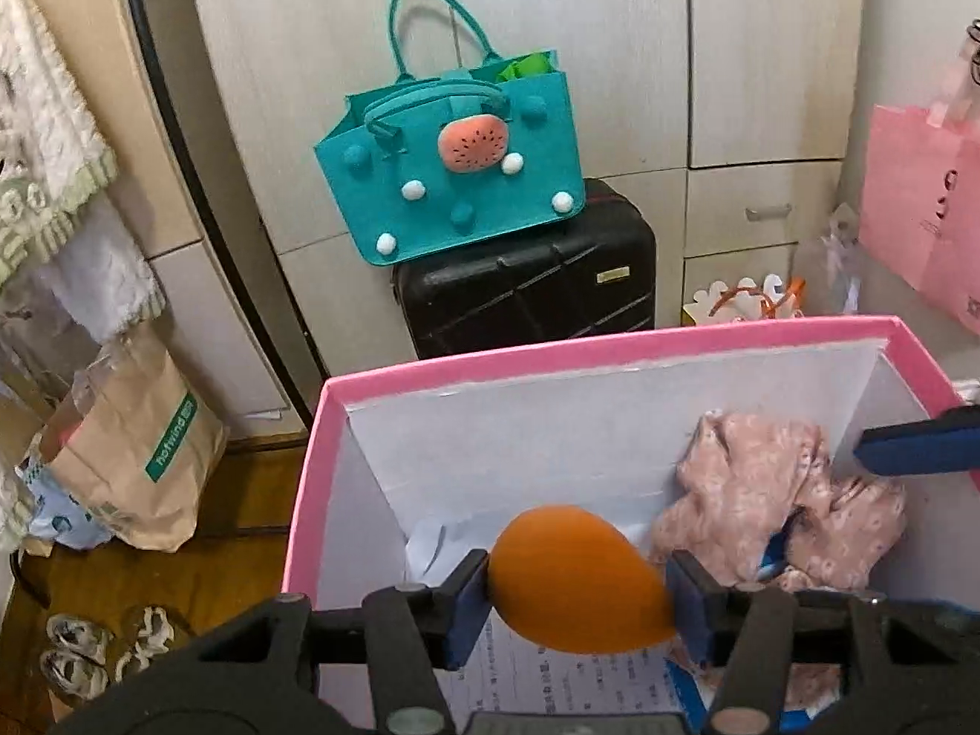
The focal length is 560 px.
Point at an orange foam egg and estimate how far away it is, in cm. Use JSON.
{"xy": [569, 582], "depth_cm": 13.5}
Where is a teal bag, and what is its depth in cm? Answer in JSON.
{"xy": [462, 157], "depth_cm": 55.3}
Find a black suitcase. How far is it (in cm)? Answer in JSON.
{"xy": [577, 277], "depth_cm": 71.2}
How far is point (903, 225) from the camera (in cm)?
70.6
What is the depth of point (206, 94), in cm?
60.7
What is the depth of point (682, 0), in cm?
63.5
